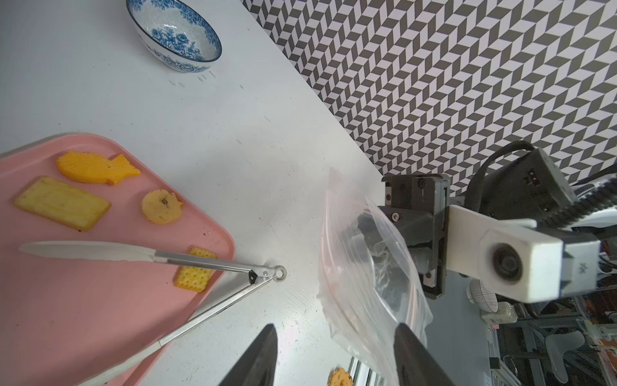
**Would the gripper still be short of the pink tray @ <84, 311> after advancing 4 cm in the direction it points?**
yes

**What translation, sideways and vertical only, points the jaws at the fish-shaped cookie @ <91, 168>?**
26.5 cm left, 1.5 cm up

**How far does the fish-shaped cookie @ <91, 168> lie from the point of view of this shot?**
24.3 cm

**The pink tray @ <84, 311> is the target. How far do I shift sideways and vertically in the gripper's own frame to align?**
23.8 cm left, 9.2 cm down

